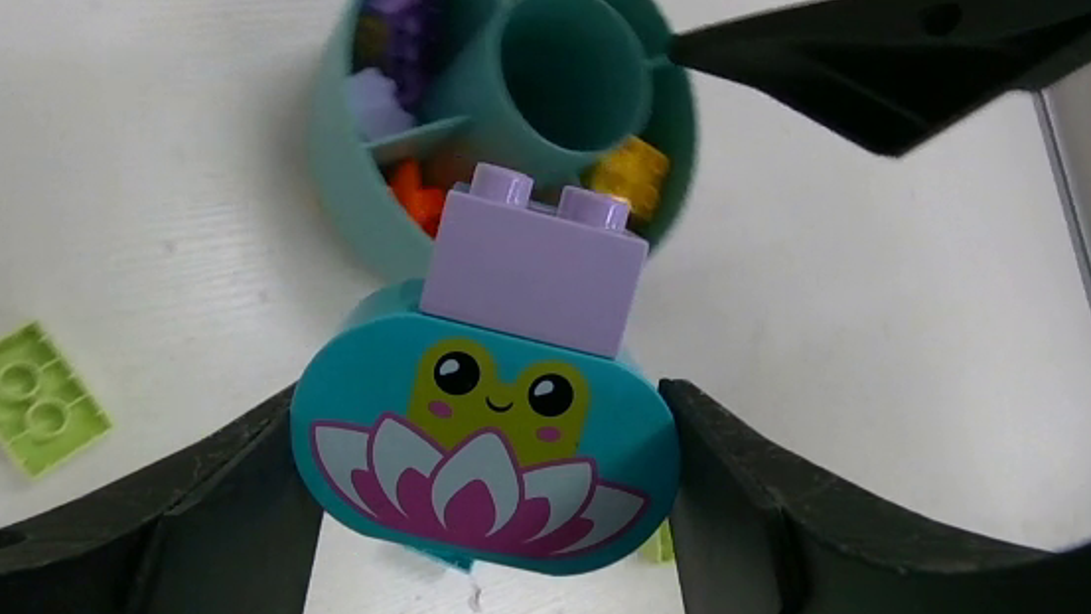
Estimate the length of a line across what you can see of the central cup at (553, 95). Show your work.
Real span ≈ 6.4 cm
Edges: (483, 30), (610, 148)
Apparent span = sqrt((610 - 483)^2 + (148 - 30)^2) = 173 px
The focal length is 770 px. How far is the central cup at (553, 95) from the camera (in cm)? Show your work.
Depth = focal length * real span / apparent span = 770 * 6.4 / 173 = 28.5 cm
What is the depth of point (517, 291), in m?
0.116
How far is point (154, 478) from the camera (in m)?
0.095
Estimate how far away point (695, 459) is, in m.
0.114
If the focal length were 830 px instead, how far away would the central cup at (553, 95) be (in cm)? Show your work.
Depth = focal length * real span / apparent span = 830 * 6.4 / 173 = 30.7 cm
